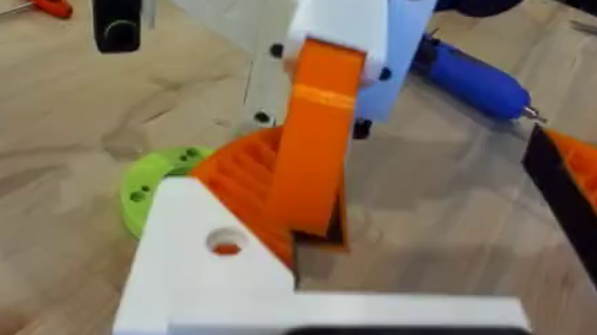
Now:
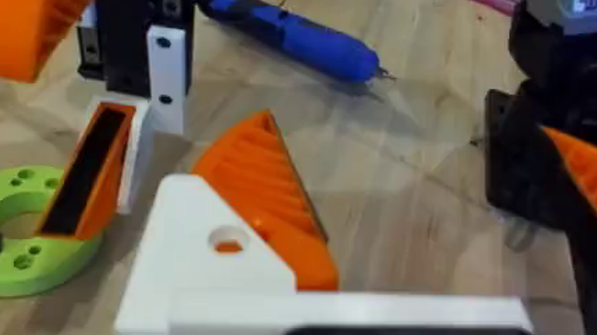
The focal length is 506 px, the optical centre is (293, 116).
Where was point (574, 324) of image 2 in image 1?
out of view
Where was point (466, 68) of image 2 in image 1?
out of view
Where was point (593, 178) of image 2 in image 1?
on the gripper
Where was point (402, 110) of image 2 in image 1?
hidden
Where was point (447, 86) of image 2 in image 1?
out of view
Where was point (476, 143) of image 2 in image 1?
out of view
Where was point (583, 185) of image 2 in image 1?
on the gripper
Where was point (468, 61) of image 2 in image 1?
out of view
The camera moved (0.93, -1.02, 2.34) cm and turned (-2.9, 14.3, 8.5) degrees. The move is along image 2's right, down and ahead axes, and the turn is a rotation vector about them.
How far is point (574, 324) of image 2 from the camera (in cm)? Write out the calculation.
In image 1: out of view, so can't triangulate
Estimated depth ~ 34.6 cm
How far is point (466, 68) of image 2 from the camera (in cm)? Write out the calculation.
In image 1: out of view, so can't triangulate
Estimated depth ~ 62.8 cm
